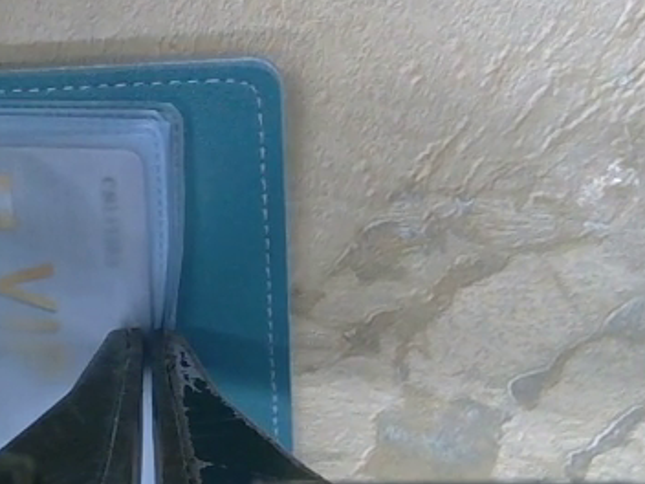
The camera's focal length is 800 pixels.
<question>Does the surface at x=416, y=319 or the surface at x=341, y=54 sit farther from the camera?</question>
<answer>The surface at x=416, y=319.</answer>
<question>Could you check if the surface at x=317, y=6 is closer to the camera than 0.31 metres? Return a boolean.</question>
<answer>True</answer>
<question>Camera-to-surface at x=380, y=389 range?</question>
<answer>0.163 metres.</answer>
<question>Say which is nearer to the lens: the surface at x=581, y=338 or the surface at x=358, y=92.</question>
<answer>The surface at x=358, y=92.</answer>
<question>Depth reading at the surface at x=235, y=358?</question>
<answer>0.156 metres.</answer>
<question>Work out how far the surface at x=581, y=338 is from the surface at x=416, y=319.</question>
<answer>0.029 metres.</answer>
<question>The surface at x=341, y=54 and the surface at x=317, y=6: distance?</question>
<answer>0.009 metres.</answer>
